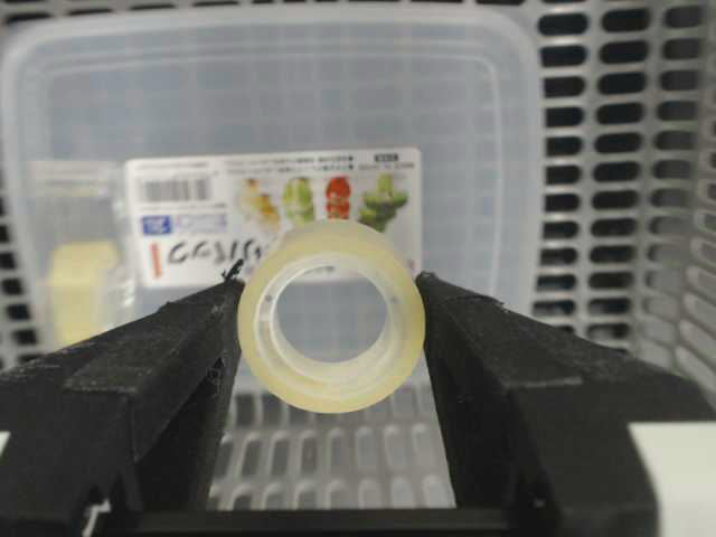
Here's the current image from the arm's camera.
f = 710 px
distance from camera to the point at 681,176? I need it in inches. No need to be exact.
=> Approximately 14 in.
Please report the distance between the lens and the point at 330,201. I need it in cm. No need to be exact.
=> It's about 28 cm away.
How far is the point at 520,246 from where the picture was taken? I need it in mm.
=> Roughly 290 mm from the viewpoint.
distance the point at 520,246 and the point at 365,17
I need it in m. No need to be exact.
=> Looks like 0.11 m.
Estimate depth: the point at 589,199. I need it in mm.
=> Its depth is about 362 mm.
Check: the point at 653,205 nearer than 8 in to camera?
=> no
